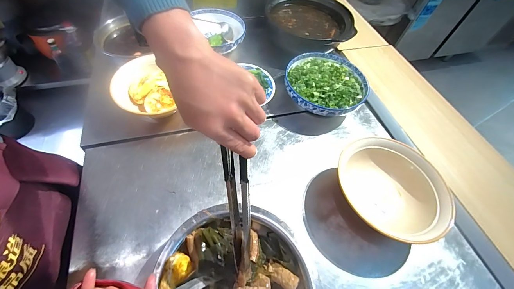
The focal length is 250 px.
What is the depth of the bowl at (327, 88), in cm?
71.3
